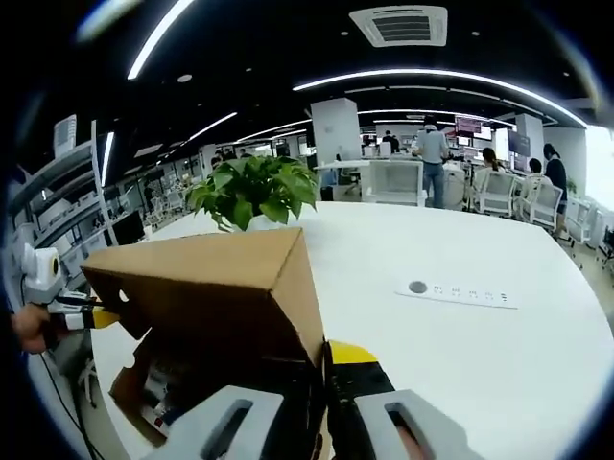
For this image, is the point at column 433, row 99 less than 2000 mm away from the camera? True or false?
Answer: false
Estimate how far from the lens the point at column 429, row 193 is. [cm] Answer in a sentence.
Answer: The point at column 429, row 193 has a depth from the camera of 238.9 cm.
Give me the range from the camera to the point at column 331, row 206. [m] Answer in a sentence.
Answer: In this image, the depth of the point at column 331, row 206 is roughly 0.982 m.
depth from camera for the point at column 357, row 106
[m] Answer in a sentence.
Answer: The camera sees the point at column 357, row 106 at a depth of 4.982 m.
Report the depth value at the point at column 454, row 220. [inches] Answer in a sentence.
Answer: Along the camera's viewing axis, the point at column 454, row 220 is 26.3 in out.
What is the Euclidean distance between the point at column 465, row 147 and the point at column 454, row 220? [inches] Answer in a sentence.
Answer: A string stretched from the point at column 465, row 147 to the point at column 454, row 220 would measure 109.6 in.
